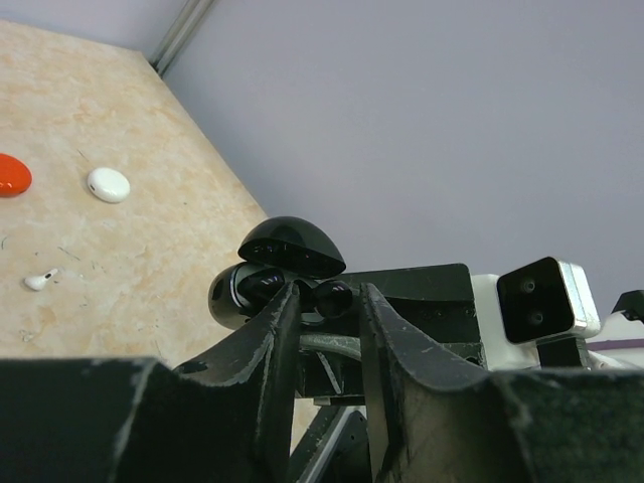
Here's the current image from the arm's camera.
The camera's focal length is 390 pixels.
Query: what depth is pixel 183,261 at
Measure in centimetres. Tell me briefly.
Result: 52.5 cm from the camera.
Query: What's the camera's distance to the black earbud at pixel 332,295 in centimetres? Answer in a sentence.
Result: The camera is 15.8 cm from the black earbud at pixel 332,295.
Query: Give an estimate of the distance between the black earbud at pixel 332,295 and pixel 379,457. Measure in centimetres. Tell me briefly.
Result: 7.8 cm
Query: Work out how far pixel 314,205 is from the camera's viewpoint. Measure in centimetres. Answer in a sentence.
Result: Pixel 314,205 sits about 76.7 cm away.
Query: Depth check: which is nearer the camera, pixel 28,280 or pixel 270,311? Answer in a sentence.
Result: It looks like pixel 270,311 is nearer.
